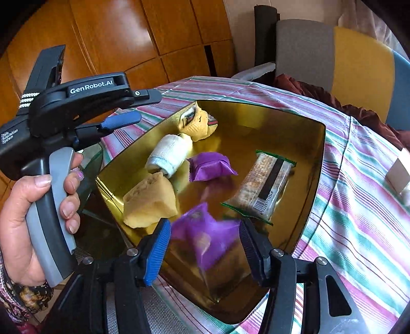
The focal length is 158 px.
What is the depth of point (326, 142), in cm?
20.9
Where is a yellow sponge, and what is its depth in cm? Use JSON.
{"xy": [149, 203], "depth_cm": 16.2}
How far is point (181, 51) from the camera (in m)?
0.748
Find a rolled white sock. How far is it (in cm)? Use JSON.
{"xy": [169, 157], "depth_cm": 21.7}
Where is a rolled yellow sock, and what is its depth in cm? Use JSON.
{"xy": [197, 123], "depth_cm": 24.9}
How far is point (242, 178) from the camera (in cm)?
21.4
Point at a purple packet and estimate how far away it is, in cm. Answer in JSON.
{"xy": [210, 167], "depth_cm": 19.8}
